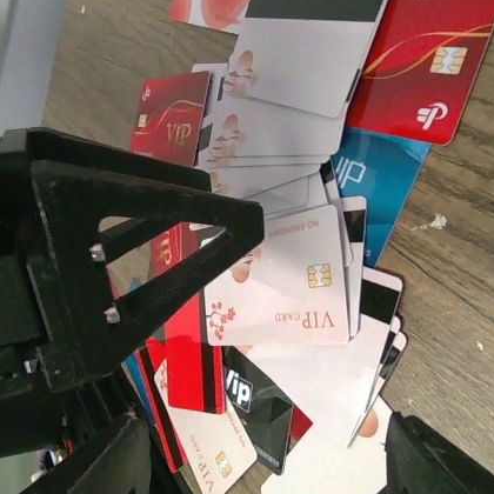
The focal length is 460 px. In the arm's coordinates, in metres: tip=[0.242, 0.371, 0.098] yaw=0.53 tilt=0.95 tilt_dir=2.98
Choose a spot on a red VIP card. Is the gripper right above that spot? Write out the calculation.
Red VIP card: at (431, 42)
Where the gripper would land: (451, 401)
Gap right in the picture ≈ 0.002 m
Gap up in the picture ≈ 0.122 m
Picture right, in the arm's axes = (cos(yaw), sin(yaw)) = (cos(0.53), sin(0.53)) = (0.863, 0.506)
Picture up, in the arm's axes = (-sin(yaw), cos(yaw)) = (-0.506, 0.863)
Move = gap right × picture right + gap up × picture up = 0.002 × (0.863, 0.506) + 0.122 × (-0.506, 0.863) = (-0.060, 0.106) m
Goal = tip + move = (0.242, 0.371) + (-0.060, 0.106) = (0.182, 0.477) m
Distance to move = √((-0.060)² + 0.106²) = 0.122 m
Lined up (within 0.02 m)? 0.122 ≥ 0.02, so no
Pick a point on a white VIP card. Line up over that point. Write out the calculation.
White VIP card: at (281, 295)
Where the gripper would land: (451, 401)
Gap right in the picture ≈ -0.070 m
Gap up in the picture ≈ 0.037 m
Picture right, in the arm's axes = (cos(yaw), sin(yaw)) = (cos(0.53), sin(0.53)) = (0.863, 0.506)
Picture up, in the arm's axes = (-sin(yaw), cos(yaw)) = (-0.506, 0.863)
Move = gap right × picture right + gap up × picture up = -0.070 × (0.863, 0.506) + 0.037 × (-0.506, 0.863) = (-0.079, -0.003) m
Goal = tip + move = (0.242, 0.371) + (-0.079, -0.003) = (0.163, 0.368) m
Distance to move = √((-0.079)² + (-0.003)²) = 0.079 m
Lined up before moving (within 0.02 m)? 0.079 ≥ 0.02, so no
